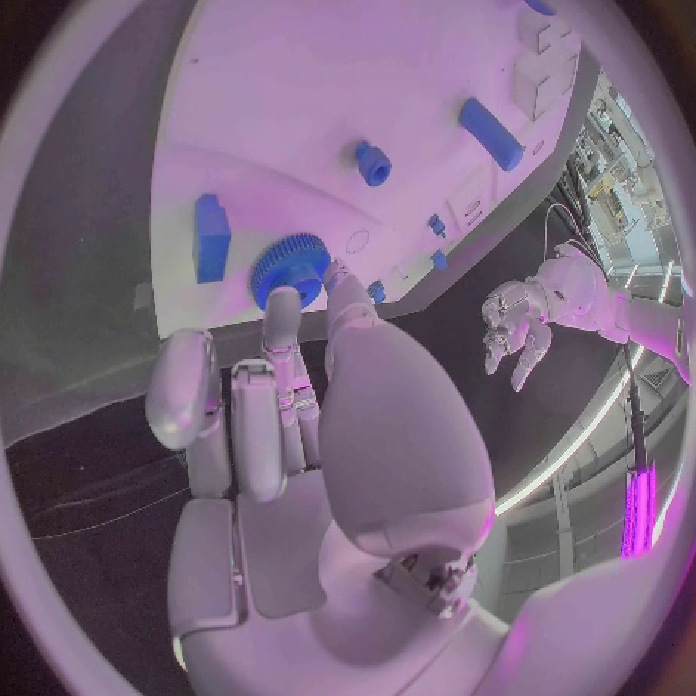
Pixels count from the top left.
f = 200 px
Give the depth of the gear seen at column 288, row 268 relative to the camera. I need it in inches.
4.6 in
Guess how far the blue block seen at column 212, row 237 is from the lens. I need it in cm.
5.5 cm
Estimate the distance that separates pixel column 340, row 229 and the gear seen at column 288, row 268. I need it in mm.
47 mm
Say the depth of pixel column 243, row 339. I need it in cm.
18.5 cm
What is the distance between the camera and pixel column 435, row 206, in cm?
16.9 cm
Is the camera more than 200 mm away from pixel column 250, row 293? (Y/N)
N
